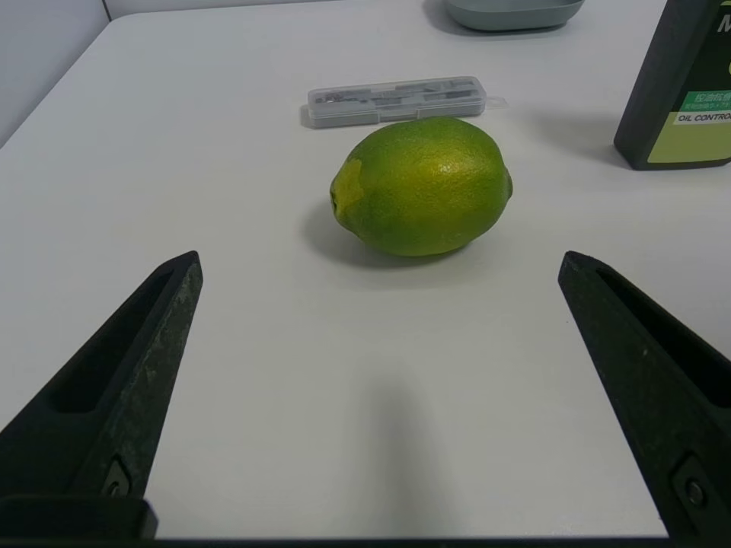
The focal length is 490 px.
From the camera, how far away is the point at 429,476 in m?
0.17

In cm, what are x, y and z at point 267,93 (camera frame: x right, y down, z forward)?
(-7.9, -14.6, 39.2)

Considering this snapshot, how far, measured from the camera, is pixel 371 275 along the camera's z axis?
0.807ft

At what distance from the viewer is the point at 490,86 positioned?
0.39 m

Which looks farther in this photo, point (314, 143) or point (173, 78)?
point (173, 78)

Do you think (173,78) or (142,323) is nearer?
(142,323)

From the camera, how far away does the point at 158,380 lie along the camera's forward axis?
0.09m

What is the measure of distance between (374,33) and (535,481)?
1.434ft

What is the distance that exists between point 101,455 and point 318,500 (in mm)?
115

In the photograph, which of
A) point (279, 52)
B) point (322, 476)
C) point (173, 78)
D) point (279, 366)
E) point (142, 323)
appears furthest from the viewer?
point (279, 52)

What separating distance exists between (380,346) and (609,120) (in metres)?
0.25

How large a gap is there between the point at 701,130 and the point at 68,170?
15.34 inches

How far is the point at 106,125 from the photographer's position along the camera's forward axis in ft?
1.19

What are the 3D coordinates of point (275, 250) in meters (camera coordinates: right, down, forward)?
(-0.048, -0.012, 0.260)

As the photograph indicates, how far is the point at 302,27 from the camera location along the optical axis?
19.70 inches

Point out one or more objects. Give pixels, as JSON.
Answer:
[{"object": "clear case", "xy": [396, 101]}]

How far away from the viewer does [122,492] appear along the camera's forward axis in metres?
0.07

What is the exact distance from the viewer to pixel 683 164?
0.30 m
